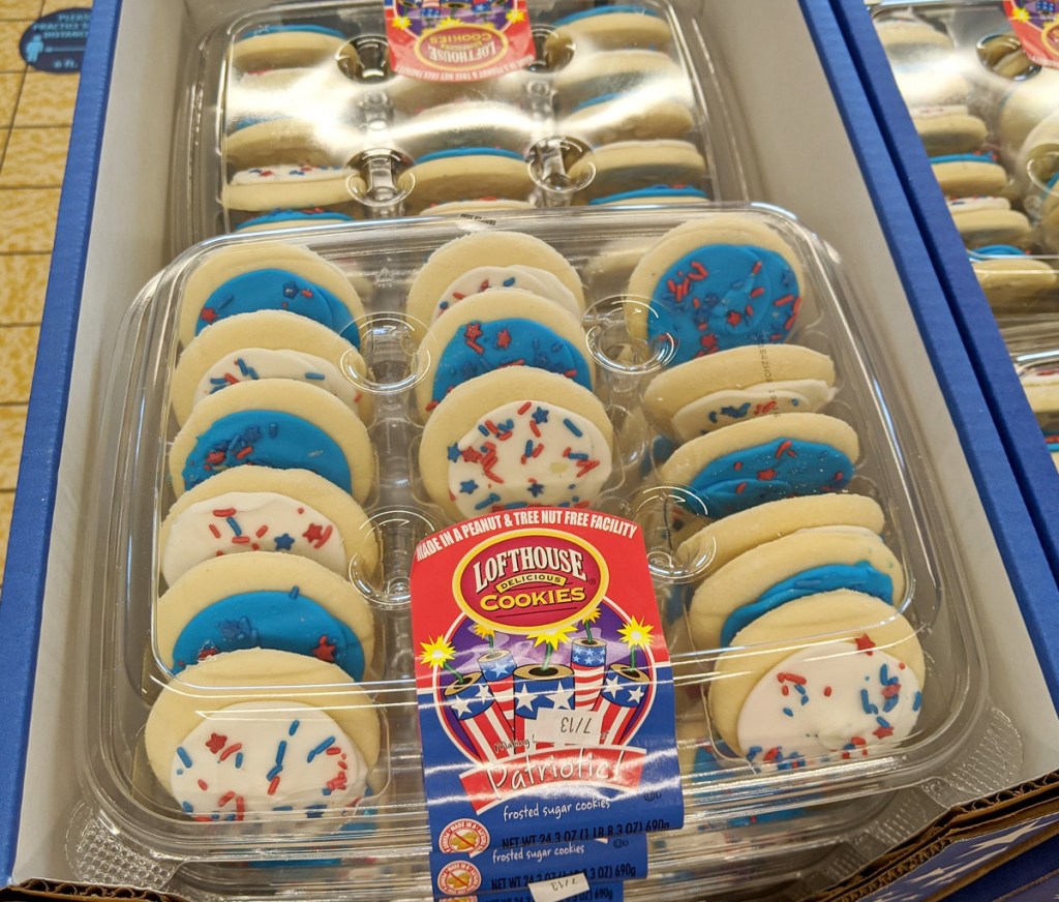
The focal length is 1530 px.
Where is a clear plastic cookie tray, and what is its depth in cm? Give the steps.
Pixel: (406, 510)
Edges: (83, 587), (940, 510)
Size in the image = sqrt((940 - 83)^2 + (587 - 510)^2) = 860 px
Actual size ≈ 27.5 cm
Depth = focal length * actual size / size in the image = 1530 * 27.5 / 860 = 48.9 cm
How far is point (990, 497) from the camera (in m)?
0.489
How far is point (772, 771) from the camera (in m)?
0.467
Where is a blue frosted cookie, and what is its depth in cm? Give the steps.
Pixel: (715, 288)
Edges: (628, 305), (797, 271)
Size in the image = sqrt((797 - 628)^2 + (305 - 271)^2) = 172 px
Actual size ≈ 6.0 cm
Depth = focal length * actual size / size in the image = 1530 * 6.0 / 172 = 53.4 cm
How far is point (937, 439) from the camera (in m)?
0.518
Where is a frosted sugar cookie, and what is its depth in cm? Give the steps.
Pixel: (263, 735)
Edges: (144, 738), (380, 735)
Size in the image = sqrt((380 - 144)^2 + (738 - 735)^2) = 236 px
Actual size ≈ 6.9 cm
Depth = focal length * actual size / size in the image = 1530 * 6.9 / 236 = 44.7 cm
